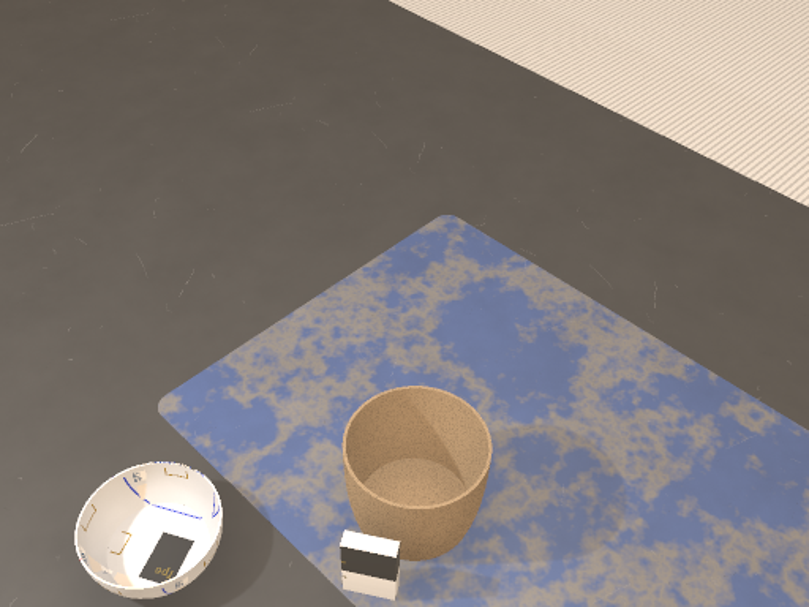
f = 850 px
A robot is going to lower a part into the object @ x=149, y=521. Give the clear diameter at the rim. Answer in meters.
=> ~0.104 metres
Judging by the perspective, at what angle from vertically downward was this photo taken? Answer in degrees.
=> ~45°
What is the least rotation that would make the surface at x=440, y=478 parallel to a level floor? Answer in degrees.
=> ~0°
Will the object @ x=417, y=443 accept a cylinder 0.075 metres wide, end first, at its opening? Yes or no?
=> yes
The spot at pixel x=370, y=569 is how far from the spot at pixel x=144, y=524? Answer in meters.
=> ~0.194 metres
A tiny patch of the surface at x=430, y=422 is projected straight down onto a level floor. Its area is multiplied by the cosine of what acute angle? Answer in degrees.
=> ~86°
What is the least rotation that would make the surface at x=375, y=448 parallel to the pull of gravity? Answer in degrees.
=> ~7°
